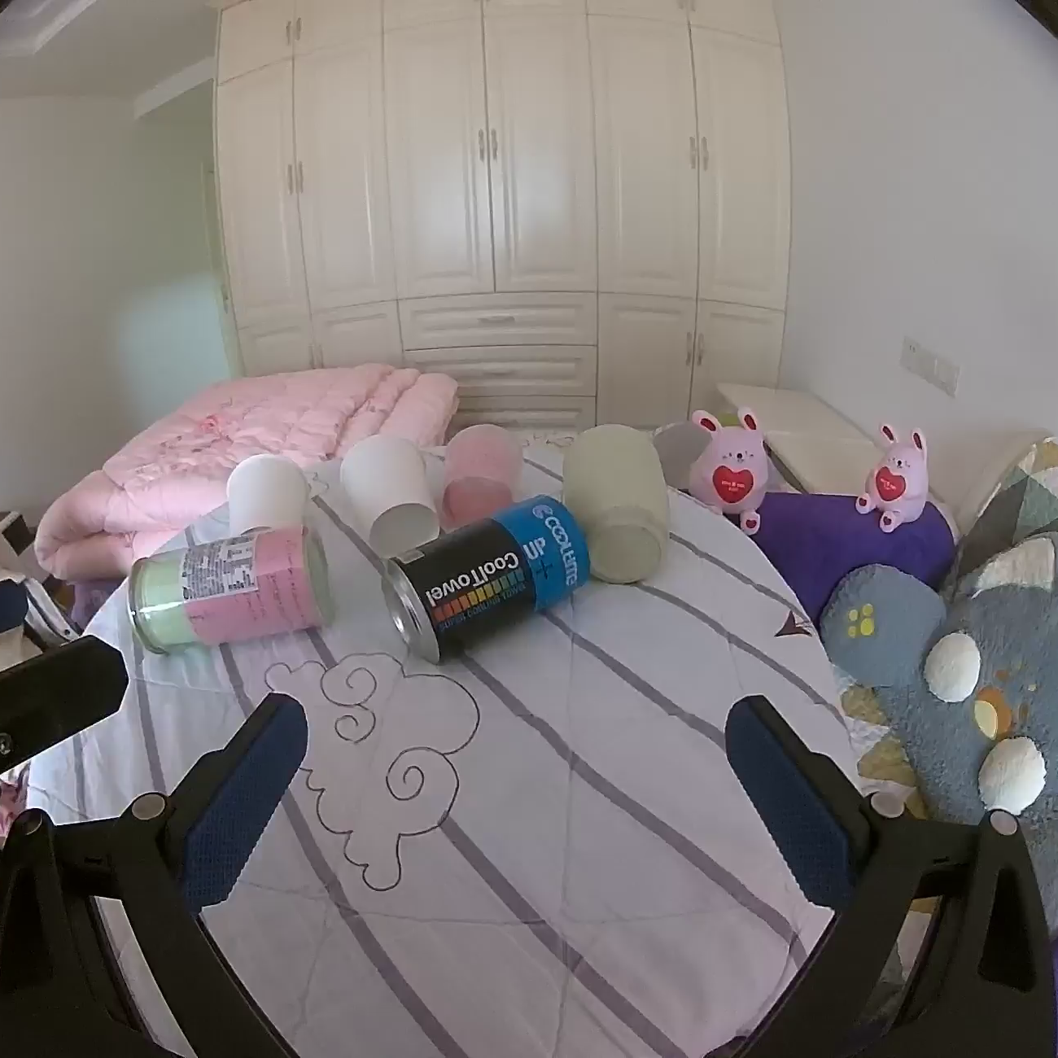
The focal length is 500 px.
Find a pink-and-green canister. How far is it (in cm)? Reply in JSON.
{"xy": [234, 585], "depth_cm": 26.3}
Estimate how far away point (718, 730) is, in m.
0.229
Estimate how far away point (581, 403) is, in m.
1.987
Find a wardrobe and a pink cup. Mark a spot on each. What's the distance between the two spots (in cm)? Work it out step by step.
Wardrobe: at (499, 203), depth ≈ 154.9 cm
Pink cup: at (478, 475), depth ≈ 36.6 cm
Offset across the image ≈ 127.5 cm
Depth offset = 154.9 − 36.6 = 118.3 cm
Straight-line distance = √(offset across the image² + depth offset²) = √(127.5² + 118.3²) = 173.9 cm
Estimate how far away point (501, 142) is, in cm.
139.7
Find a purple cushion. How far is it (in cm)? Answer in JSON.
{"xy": [849, 544], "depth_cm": 62.9}
